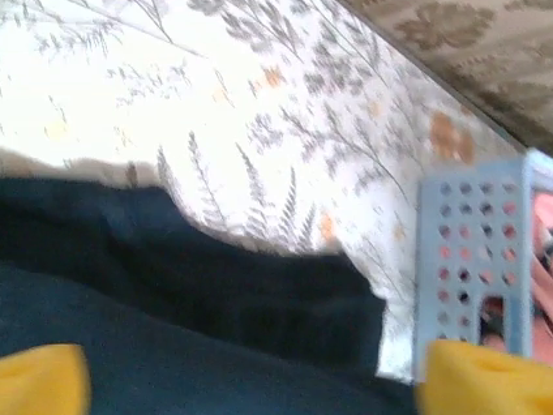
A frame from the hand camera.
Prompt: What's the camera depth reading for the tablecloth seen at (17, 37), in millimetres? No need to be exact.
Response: approximately 188 millimetres

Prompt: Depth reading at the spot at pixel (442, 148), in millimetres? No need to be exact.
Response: approximately 421 millimetres

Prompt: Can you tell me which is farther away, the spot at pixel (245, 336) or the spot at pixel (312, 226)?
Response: the spot at pixel (312, 226)

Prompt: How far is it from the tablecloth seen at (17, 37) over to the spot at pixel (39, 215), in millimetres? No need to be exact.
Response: approximately 71 millimetres

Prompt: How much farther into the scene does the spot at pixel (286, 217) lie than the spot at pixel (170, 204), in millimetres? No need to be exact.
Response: approximately 63 millimetres

